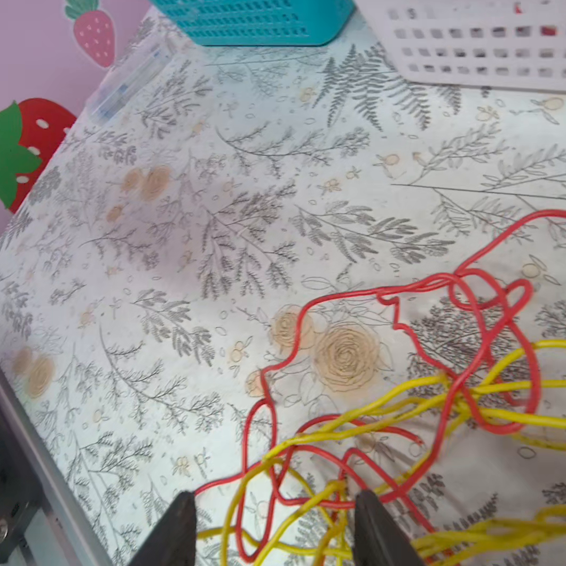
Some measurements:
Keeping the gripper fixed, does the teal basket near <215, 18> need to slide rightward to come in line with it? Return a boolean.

True

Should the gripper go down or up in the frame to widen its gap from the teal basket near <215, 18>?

Down.

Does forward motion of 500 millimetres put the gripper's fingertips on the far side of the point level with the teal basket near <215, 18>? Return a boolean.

True

